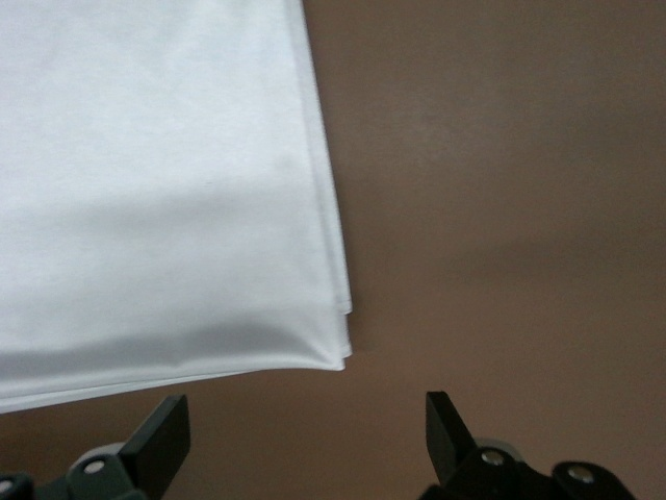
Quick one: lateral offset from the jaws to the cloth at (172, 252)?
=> 0.114 meters to the left
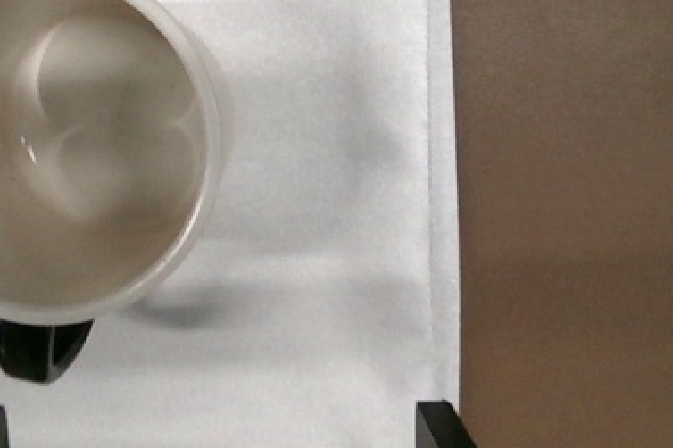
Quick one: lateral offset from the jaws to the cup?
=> 0.067 meters to the left
